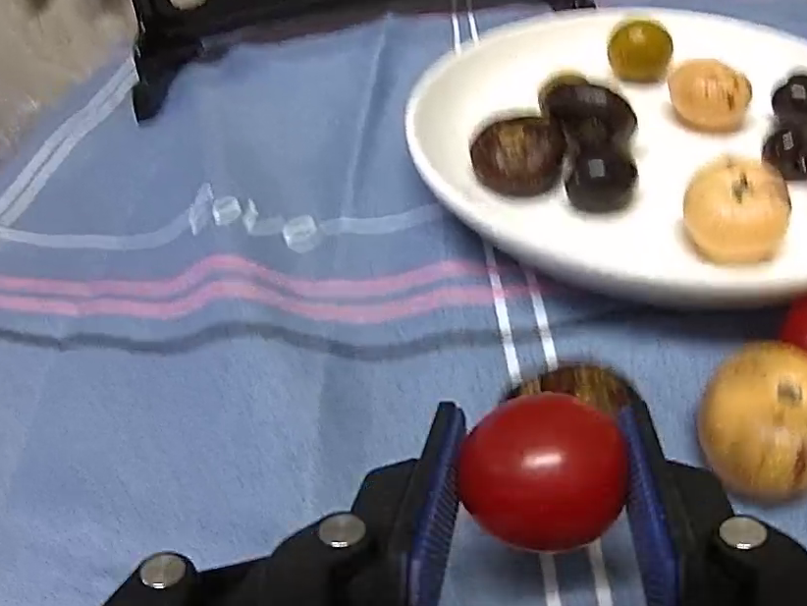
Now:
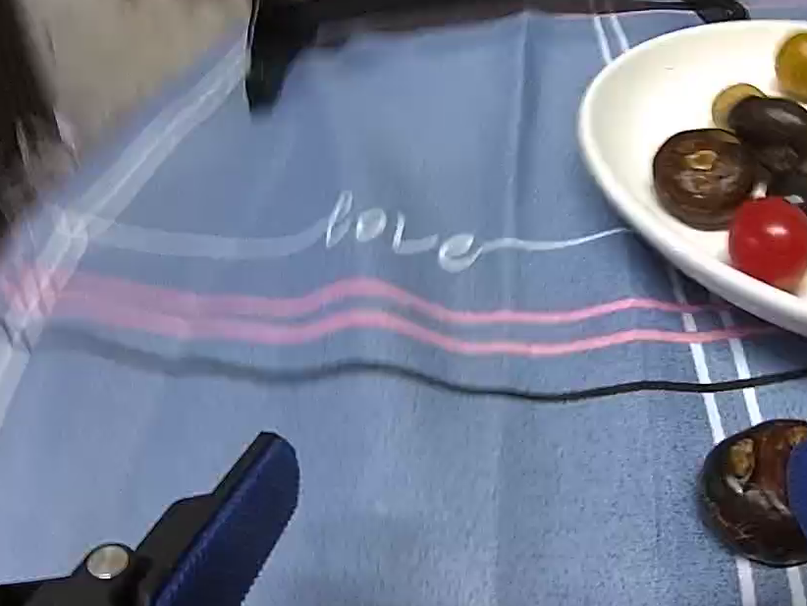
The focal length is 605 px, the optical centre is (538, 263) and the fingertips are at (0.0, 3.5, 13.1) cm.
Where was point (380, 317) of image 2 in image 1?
[234, 288]
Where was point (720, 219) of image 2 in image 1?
[529, 191]
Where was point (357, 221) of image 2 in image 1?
[213, 207]
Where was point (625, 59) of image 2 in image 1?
[466, 55]
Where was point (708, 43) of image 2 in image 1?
[544, 36]
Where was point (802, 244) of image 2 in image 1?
[601, 208]
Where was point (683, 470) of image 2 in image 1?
[479, 409]
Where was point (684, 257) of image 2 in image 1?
[488, 227]
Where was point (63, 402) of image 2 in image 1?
out of view
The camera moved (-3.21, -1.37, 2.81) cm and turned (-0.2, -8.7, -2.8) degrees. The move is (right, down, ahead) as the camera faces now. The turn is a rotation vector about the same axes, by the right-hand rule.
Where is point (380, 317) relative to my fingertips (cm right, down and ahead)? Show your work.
In image 1: (234, 288)
Lens distortion: large, but it has little effect on this depth
Corrected for the turn = (234, 288) rotated by (0.2, 8.7, 2.8) degrees = (341, 273)
Parallax in y = 273 - 317 = -44 px
Pixels from centre = 273 - 263 = 10 px
Depth = (focal length * move down - pixels from centre * move ahead) / parallax = (605 * (-1.37) - 10 * 2.81) / (-44) = (-828.85 - 28.1) / (-44) = -856.95 / (-44) = 19.5 cm
Right of the camera = (x - centre x) * depth / focal length = (380 - 538) * 19.5 / 605 = -5.1 cm
Down from the camera = (y - centre y) * depth / focal length = (317 - 263) * 19.5 / 605 = 1.7 cm
Offset = (right, down, depth) - fingertips = (-5.1, 1.7, 19.5) - (0.0, 3.5, 13.1) = (-5.1, -1.8, 6.4) cm
If I closed now, would that point be between the fingertips? no
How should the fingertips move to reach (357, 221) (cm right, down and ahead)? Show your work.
In image 1: (213, 207)
Lens distortion: too large to triangulate
Estimated depth ≈ 23.3 cm
Right of the camera ≈ -7.2 cm
Down from the camera ≈ -1.7 cm
Offset = (right, down, depth) - fingertips = (-7.2, -1.7, 23.3) - (0.0, 3.5, 13.1) = (-7.2, -5.2, 10.2) cm
If I closed now, would that point be between the fingertips? no
